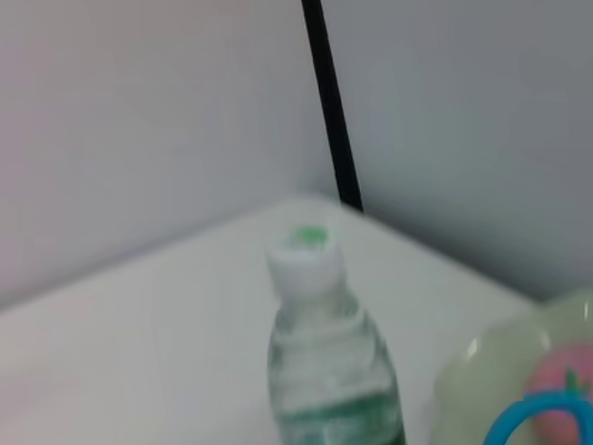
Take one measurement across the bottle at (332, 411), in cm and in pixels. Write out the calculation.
Physical size ≈ 5.7 cm
Opposite edges: (278, 425), (398, 395)
Size in pixels = √((398 − 278)² + (425 − 395)²) = 124 px
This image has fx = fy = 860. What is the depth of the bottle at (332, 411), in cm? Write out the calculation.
Distance = focal length × physical size ÷ size in pixels = 860 × 5.7 ÷ 124 = 39.5 cm
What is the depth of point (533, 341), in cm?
51.5
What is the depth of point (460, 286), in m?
0.674
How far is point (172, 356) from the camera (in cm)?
64.8
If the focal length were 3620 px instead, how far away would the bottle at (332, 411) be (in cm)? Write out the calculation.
Distance = focal length × physical size ÷ size in pixels = 3620 × 5.7 ÷ 124 = 166.4 cm
